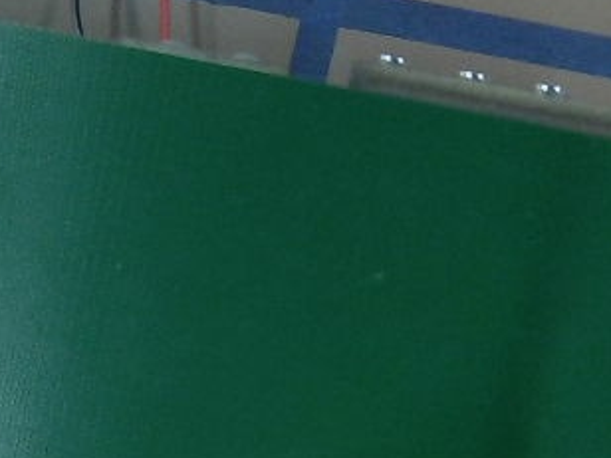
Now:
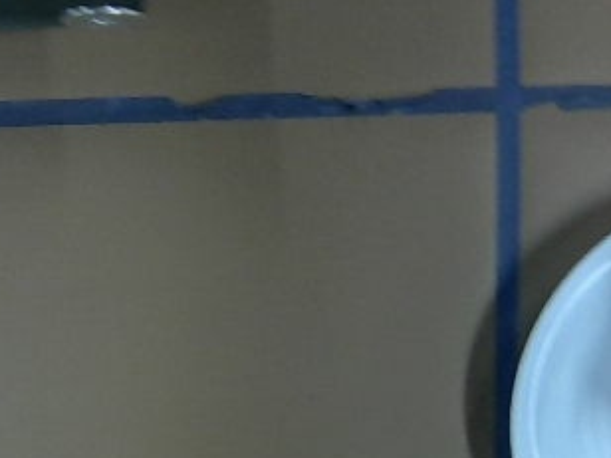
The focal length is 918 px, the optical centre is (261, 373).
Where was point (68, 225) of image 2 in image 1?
out of view
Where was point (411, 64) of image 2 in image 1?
out of view
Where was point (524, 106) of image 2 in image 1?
out of view
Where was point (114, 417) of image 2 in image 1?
out of view
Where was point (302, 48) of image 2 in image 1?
out of view
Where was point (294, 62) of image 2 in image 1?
out of view
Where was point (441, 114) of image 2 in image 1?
out of view
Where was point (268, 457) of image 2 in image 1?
out of view
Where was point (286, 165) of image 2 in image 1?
out of view
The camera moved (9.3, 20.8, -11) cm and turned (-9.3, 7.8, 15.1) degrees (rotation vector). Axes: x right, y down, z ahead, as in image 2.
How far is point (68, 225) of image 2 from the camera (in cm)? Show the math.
Same point in image 1: out of view, so can't triangulate
Estimated depth ≈ 37.7 cm
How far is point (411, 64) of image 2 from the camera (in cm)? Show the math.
Same point in image 1: out of view, so can't triangulate
Estimated depth ≈ 37.2 cm
